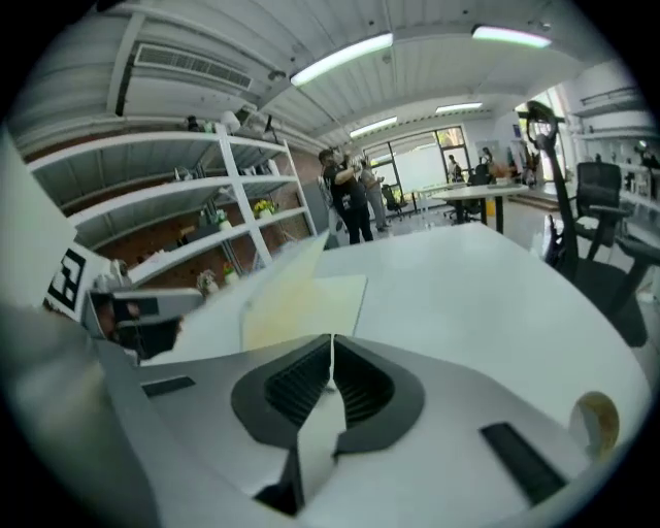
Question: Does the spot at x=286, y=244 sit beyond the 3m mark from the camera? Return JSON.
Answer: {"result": false}

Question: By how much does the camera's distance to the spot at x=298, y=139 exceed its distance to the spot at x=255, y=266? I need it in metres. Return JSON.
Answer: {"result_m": 1.35}

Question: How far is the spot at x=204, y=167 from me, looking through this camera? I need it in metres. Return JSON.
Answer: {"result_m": 1.30}

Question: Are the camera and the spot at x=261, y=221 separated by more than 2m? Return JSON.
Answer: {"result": false}

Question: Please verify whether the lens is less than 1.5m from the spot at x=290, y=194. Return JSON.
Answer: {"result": false}

